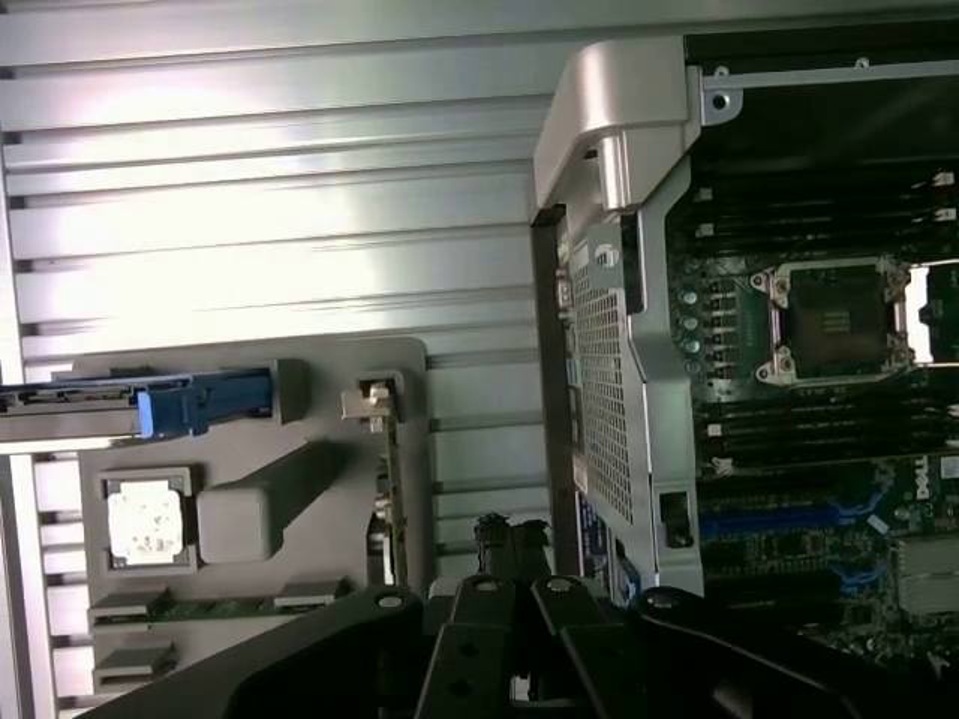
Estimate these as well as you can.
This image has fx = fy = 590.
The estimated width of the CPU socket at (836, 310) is 3 inches.
